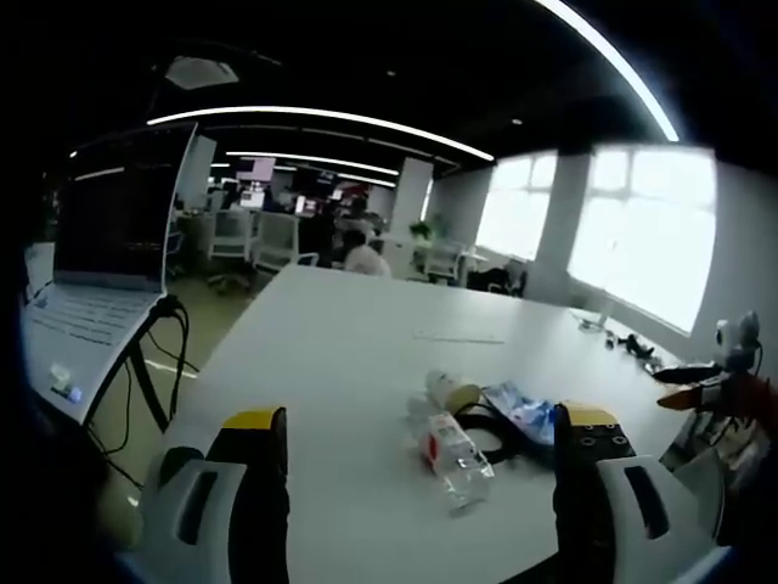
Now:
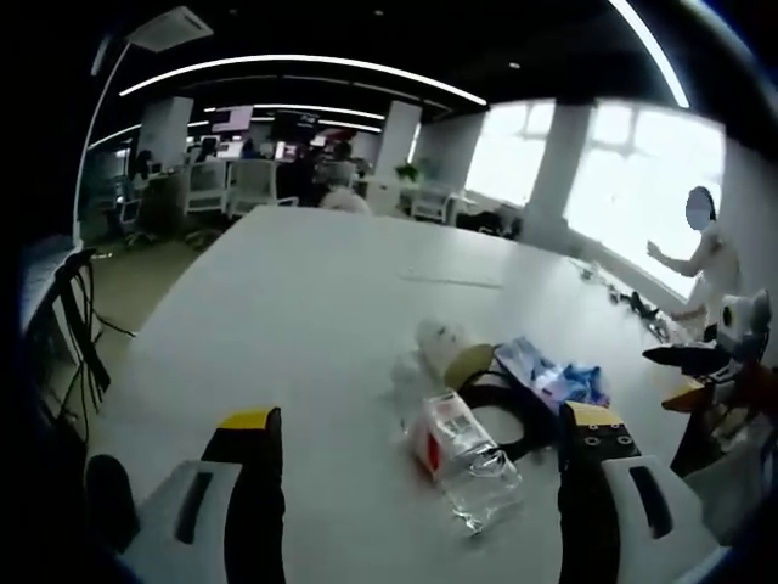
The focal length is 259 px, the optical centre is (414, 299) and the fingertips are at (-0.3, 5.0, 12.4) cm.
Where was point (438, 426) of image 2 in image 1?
[436, 432]
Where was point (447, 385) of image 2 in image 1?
[446, 410]
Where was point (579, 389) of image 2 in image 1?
[539, 415]
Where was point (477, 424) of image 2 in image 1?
[463, 433]
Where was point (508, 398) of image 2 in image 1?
[492, 424]
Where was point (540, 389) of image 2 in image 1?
[513, 416]
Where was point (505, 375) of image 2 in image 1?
[490, 408]
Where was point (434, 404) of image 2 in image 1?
[435, 419]
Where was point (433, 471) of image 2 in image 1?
[433, 461]
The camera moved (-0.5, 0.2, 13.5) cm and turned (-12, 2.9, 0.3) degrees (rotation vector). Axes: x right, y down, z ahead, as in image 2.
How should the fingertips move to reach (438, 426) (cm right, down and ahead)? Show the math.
Same point in image 1: (436, 432)
Lens distortion: too large to triangulate
Depth by eye ≈ 17.9 cm
Right of the camera ≈ 1.8 cm
Down from the camera ≈ 9.6 cm
From the fingertips = (right, down, depth) - fingertips = (1.8, 9.6, 17.9) - (-0.3, 5.0, 12.4) = (2.1, 4.6, 5.5) cm
Between the fingers? no
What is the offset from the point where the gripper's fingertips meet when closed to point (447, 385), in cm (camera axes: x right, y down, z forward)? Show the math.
Same point in image 1: (446, 410)
Lens distortion: too large to triangulate
Depth by eye ≈ 26.2 cm
Right of the camera ≈ 3.6 cm
Down from the camera ≈ 9.1 cm
From the fingertips = (right, down, depth) - fingertips = (3.6, 9.1, 26.2) - (-0.3, 5.0, 12.4) = (3.9, 4.1, 13.8) cm
Between the fingers? no
